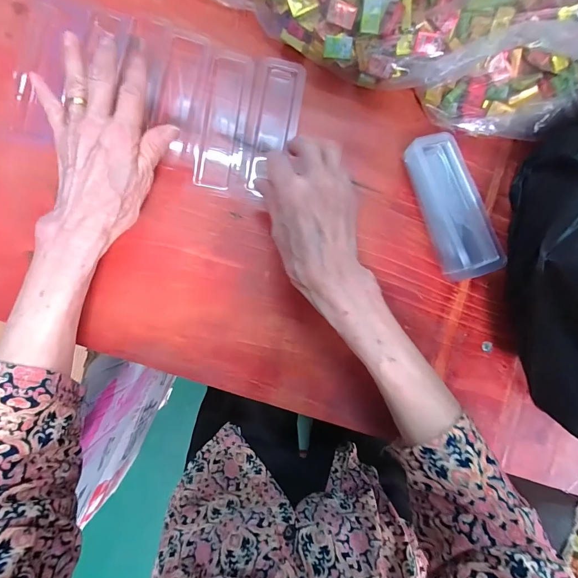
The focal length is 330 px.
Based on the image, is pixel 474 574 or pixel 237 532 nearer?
pixel 474 574

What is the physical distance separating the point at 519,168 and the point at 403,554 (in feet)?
1.41

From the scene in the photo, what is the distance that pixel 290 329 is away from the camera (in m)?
0.32

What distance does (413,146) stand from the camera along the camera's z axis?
31.4 cm

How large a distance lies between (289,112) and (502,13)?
211 millimetres

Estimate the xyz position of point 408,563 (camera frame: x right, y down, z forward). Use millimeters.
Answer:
(127, 292, 340)

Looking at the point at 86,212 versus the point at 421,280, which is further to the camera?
the point at 421,280

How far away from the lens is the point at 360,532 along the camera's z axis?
13.86 inches

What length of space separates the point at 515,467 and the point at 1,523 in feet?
1.42

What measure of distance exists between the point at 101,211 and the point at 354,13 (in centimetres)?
28.6

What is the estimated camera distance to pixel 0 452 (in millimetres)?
230

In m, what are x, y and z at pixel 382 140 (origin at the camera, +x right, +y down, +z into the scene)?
(0.094, -0.149, 0.334)

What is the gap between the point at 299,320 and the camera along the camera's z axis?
31.9cm

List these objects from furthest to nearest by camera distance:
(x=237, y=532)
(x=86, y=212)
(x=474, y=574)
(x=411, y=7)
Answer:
1. (x=237, y=532)
2. (x=411, y=7)
3. (x=86, y=212)
4. (x=474, y=574)

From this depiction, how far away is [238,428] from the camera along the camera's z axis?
0.43 metres

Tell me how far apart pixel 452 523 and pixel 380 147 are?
32.8 centimetres

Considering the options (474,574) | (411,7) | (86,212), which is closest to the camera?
(474,574)

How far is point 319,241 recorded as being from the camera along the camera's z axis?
242 millimetres

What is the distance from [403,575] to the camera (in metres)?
0.34

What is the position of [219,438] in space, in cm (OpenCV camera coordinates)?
(-9.1, 19.5, 42.8)

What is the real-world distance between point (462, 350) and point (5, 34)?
1.756 ft

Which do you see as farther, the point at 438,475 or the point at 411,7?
the point at 411,7

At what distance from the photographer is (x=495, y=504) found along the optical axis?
8.64 inches
